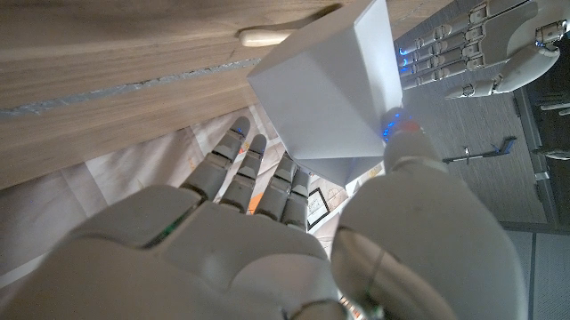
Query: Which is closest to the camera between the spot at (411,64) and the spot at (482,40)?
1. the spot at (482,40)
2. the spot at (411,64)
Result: 1
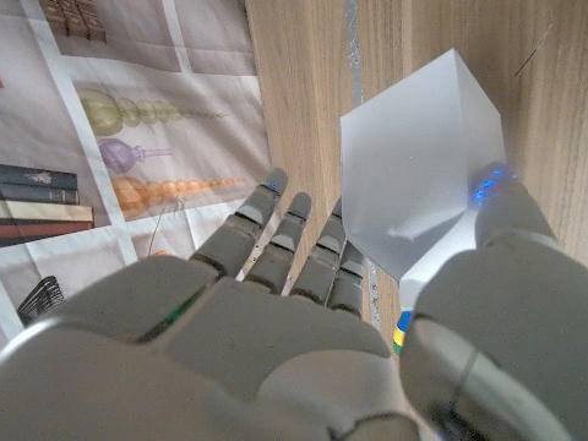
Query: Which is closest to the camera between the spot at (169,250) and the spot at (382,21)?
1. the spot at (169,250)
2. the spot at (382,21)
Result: 2
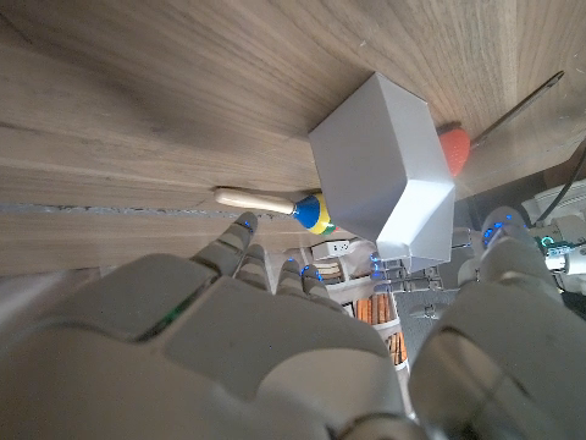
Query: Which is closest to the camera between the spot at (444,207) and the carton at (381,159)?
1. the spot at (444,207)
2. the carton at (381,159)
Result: 2
